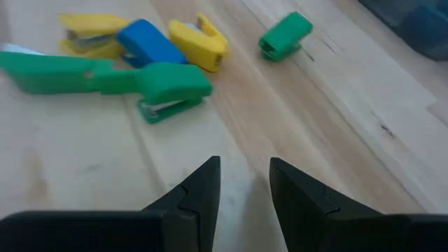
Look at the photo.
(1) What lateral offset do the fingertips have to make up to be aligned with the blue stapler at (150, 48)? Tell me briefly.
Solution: Probably 5.1 centimetres left.
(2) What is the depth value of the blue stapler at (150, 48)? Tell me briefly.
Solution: 12.2 centimetres, roughly.
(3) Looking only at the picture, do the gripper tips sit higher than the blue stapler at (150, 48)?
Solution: No.
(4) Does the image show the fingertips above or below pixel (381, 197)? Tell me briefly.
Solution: The fingertips appear above pixel (381, 197) in the image.
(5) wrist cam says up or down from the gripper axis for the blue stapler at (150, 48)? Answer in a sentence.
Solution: It's up.
